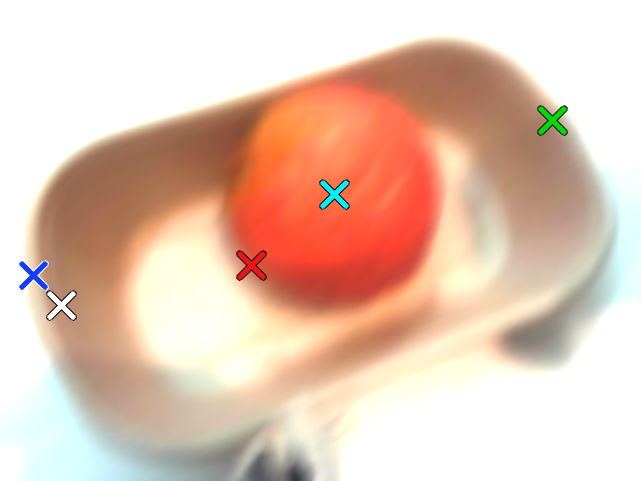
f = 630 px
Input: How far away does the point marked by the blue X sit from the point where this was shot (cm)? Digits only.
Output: 19.3
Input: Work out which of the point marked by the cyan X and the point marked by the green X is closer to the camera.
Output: point marked by the cyan X
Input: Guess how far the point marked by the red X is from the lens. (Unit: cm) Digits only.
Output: 20.4
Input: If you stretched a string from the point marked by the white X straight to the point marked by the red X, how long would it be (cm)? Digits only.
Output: 5.9
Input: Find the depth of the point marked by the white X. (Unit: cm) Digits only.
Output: 20.0
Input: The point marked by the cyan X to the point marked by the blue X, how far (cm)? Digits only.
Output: 9.3
